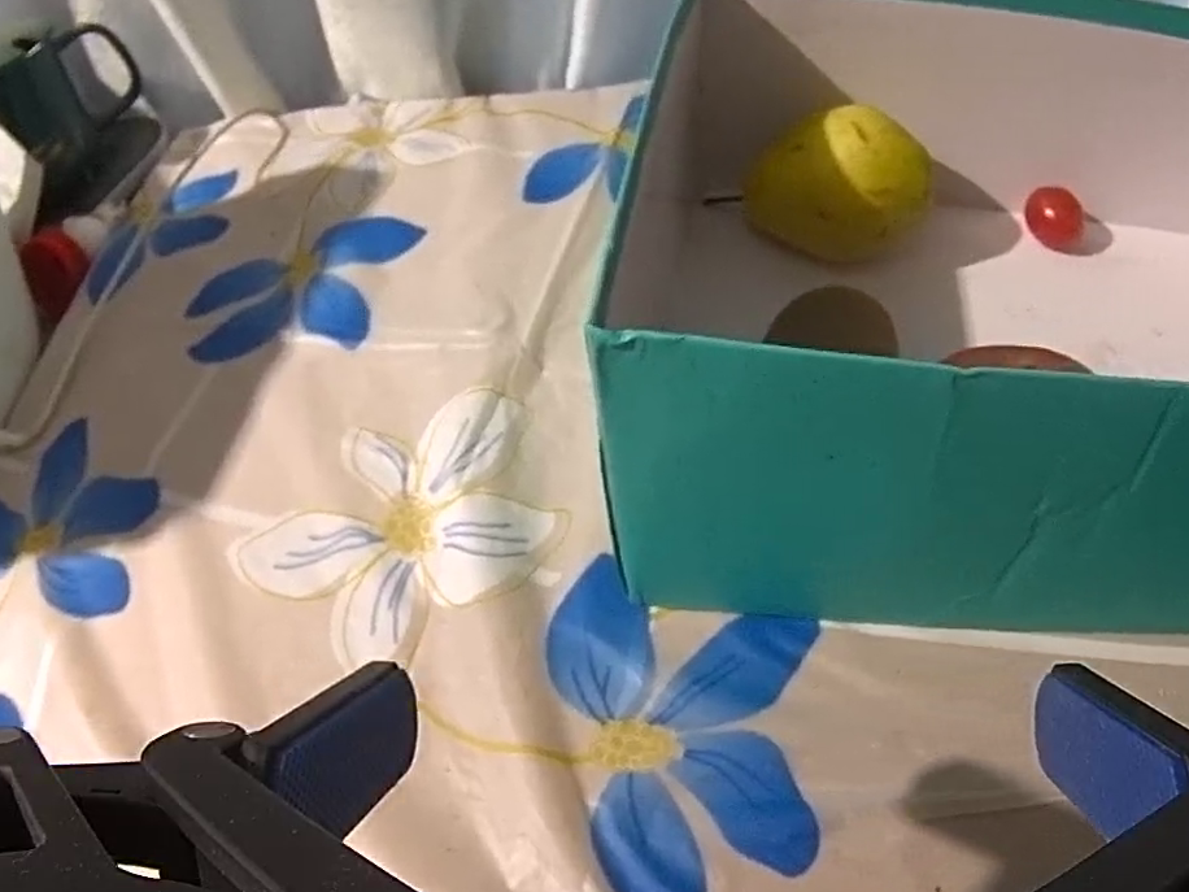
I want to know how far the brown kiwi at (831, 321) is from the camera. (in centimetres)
31.0 cm

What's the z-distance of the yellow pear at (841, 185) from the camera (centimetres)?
33.6 cm

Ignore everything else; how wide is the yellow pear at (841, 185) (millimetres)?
64 mm

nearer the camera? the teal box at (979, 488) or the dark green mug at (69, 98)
the teal box

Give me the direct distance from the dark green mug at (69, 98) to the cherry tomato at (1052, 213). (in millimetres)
496 mm

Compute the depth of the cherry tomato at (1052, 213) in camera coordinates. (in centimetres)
37.1 cm

